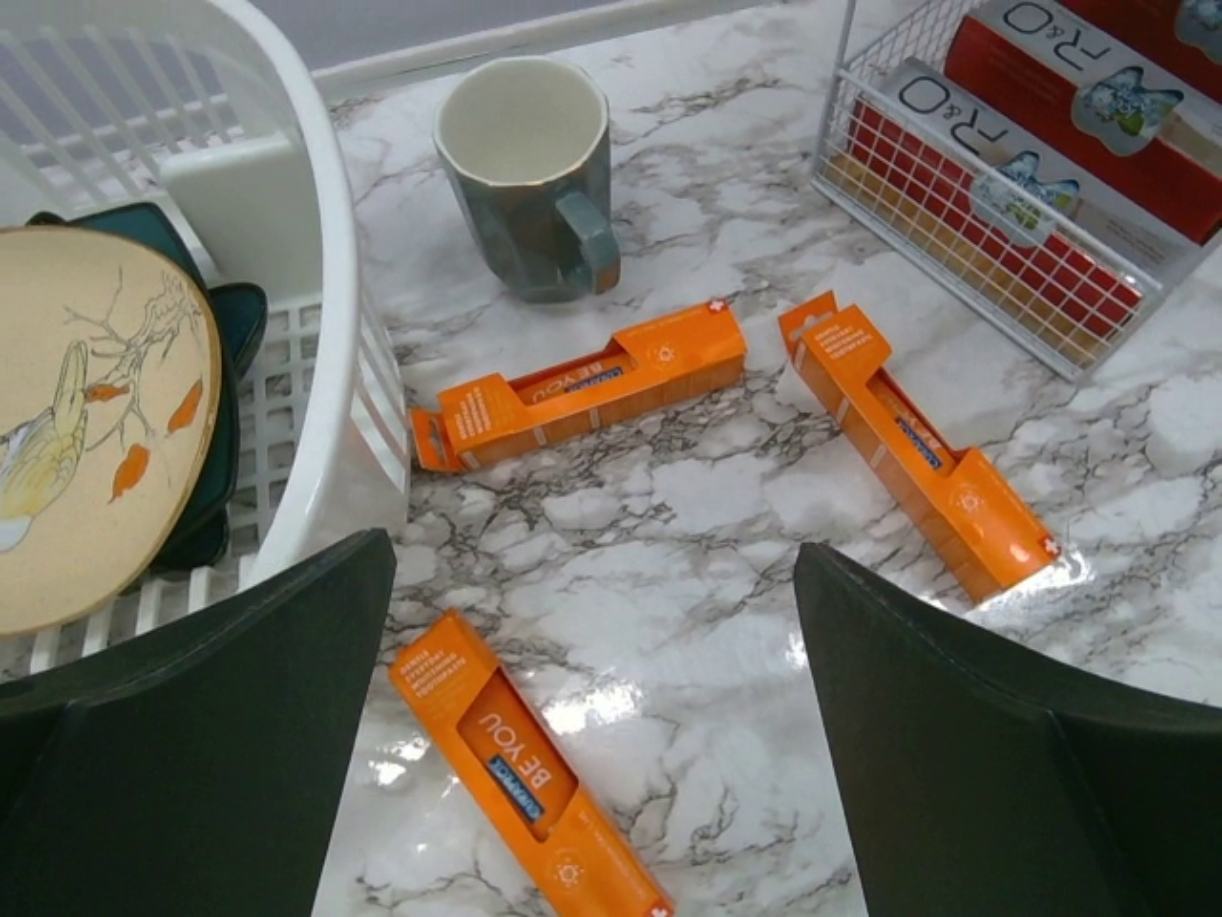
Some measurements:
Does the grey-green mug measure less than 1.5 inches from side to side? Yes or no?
No.
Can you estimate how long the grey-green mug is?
4.8 inches.
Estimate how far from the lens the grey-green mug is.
14.5 inches.
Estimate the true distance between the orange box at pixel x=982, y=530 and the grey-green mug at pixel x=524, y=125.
11.5 inches.
